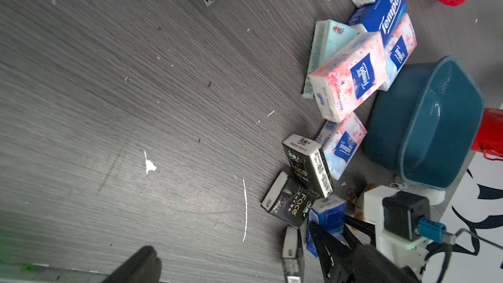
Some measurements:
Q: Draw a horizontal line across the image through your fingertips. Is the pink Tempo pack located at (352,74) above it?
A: yes
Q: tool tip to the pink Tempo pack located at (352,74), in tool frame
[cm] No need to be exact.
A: right by 9 cm, up by 5 cm, forward by 13 cm
